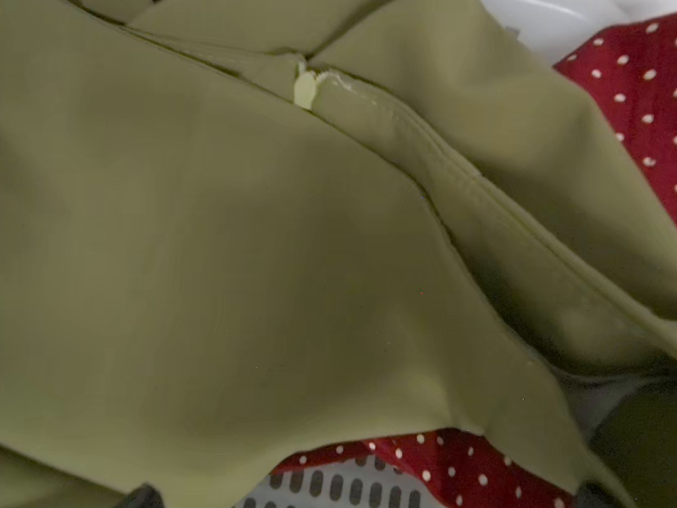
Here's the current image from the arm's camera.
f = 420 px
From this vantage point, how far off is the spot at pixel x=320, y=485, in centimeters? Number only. 19.5
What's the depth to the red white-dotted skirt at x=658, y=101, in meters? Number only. 0.143
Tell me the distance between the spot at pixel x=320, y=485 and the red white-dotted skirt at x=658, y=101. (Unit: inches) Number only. 7.8
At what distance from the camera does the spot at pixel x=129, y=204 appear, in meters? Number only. 0.162
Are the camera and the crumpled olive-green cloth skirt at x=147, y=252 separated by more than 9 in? No
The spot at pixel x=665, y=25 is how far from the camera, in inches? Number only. 5.8
